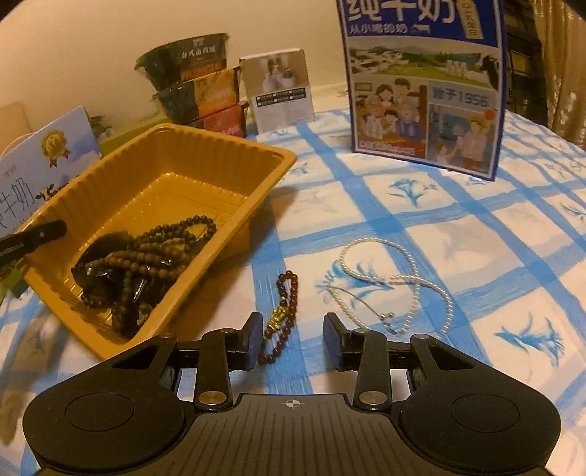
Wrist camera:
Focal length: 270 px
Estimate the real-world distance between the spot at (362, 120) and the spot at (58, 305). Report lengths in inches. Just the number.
16.2
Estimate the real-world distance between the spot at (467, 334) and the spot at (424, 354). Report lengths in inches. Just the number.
4.2
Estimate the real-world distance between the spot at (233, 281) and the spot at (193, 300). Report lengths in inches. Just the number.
1.5
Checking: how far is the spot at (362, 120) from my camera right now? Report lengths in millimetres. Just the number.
356
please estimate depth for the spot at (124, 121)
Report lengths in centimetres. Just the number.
93.1
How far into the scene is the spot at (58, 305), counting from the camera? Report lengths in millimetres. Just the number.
133
